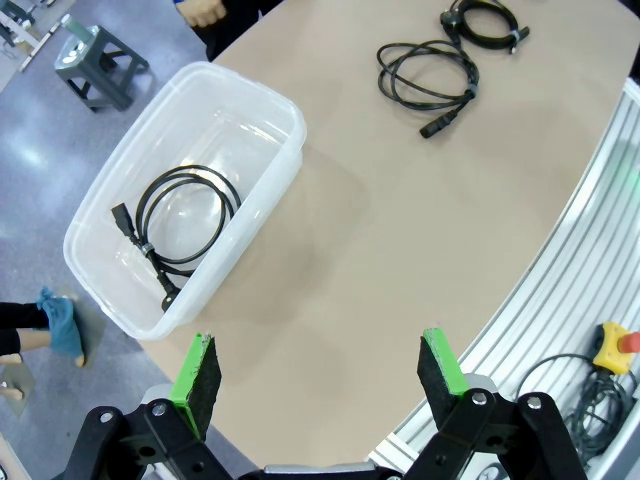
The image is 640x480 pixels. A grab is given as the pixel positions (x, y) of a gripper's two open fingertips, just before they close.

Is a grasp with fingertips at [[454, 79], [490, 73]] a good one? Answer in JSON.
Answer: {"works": true}

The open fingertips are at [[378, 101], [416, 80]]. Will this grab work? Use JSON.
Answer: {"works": true}

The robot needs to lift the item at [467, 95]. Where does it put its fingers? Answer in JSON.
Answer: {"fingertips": [[457, 89], [480, 97]]}

